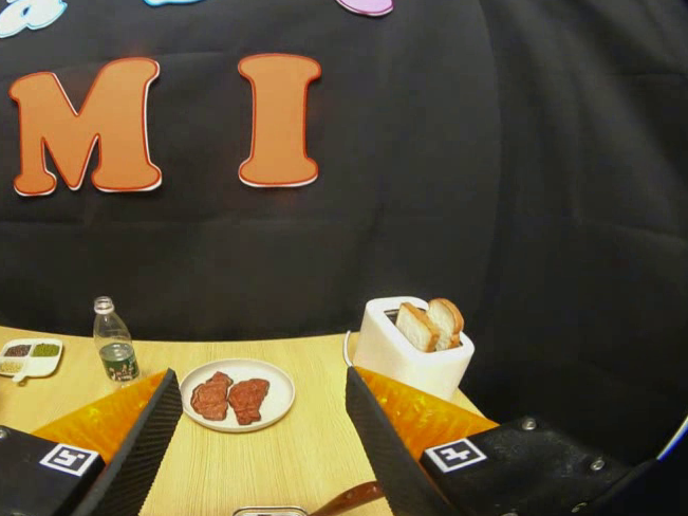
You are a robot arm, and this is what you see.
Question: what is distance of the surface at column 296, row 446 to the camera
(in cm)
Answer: 44.4 cm

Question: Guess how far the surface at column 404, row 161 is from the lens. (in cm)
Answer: 72.9 cm

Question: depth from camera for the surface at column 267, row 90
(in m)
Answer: 0.579 m

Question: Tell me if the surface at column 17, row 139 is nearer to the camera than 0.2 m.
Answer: no

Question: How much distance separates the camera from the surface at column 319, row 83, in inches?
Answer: 23.9 in

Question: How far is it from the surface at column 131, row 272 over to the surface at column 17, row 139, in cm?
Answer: 43.6 cm

